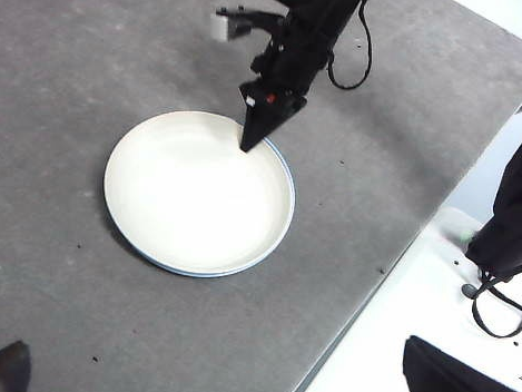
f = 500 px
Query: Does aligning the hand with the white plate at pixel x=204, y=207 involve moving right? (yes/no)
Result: No
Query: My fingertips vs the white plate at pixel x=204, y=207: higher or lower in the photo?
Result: Lower
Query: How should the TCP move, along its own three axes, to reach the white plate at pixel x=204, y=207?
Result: Left by 1.8 cm, then down by 10.3 cm, then forward by 43.6 cm
